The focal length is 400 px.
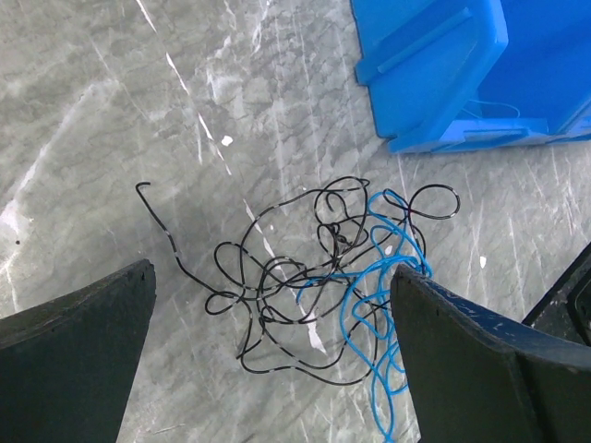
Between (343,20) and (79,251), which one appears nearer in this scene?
(79,251)

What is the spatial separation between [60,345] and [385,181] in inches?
10.11

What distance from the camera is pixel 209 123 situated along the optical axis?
243mm

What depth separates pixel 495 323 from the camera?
3.56 inches

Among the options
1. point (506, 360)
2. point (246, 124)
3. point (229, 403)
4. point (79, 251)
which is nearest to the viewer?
point (506, 360)

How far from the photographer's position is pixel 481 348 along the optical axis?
0.261 ft

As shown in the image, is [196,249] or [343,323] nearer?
[196,249]

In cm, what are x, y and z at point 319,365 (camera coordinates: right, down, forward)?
(1.5, 9.4, 26.1)

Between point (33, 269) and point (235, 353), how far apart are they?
0.116 m

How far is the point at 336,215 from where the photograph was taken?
280 millimetres

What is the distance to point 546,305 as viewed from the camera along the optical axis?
0.388 meters

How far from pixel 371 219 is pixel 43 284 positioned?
21.0 cm

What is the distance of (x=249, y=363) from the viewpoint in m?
0.239

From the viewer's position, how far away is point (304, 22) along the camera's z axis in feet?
0.935

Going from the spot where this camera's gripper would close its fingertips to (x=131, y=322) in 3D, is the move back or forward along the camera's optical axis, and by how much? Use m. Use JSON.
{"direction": "back", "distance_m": 0.024}

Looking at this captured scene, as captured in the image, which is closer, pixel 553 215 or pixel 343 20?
pixel 343 20

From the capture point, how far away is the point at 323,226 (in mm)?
274

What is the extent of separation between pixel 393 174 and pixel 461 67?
10.1cm

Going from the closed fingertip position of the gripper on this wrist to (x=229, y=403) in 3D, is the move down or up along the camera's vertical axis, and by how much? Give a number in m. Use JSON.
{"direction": "down", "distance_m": 0.088}

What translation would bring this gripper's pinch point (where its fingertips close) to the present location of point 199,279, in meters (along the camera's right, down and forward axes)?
(-0.047, 0.015, 0.081)

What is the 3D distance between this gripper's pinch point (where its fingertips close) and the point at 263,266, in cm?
10.2

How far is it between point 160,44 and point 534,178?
0.363 meters

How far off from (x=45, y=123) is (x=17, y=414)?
0.173 metres

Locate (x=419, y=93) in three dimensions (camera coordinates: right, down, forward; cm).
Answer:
(8.0, -8.2, 25.7)

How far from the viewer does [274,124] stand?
0.264 m

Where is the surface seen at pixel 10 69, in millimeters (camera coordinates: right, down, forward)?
(-143, -76, 196)

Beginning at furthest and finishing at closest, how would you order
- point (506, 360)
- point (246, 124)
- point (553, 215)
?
point (553, 215)
point (246, 124)
point (506, 360)
